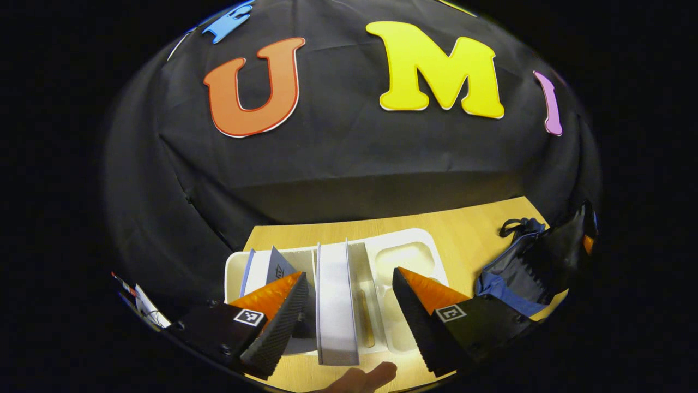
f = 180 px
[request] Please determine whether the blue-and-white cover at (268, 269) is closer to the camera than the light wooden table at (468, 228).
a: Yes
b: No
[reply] a
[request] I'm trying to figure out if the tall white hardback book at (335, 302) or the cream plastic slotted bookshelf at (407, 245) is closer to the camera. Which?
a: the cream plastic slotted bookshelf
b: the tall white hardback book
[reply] b
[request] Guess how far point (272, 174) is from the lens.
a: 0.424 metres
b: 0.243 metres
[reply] a
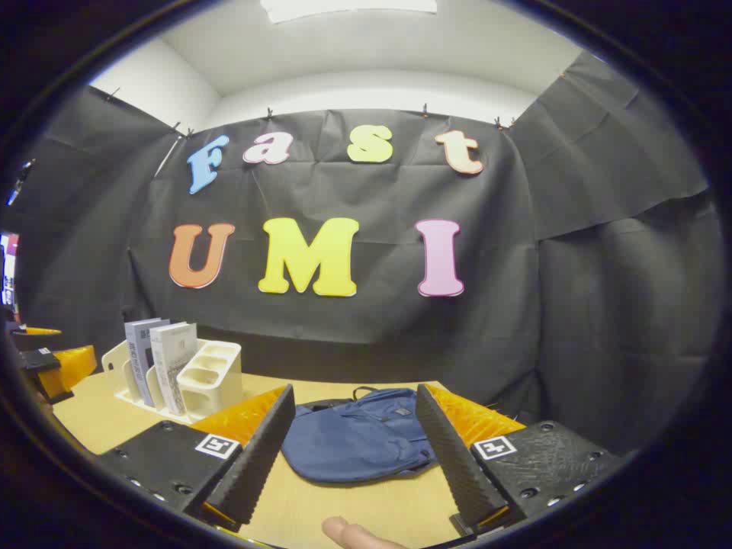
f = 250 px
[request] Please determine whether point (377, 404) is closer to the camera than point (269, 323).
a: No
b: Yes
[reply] b
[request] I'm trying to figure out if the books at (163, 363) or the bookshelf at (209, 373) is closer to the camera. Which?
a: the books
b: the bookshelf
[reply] a
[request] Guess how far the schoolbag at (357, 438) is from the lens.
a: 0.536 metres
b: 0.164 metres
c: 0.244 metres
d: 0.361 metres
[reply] d
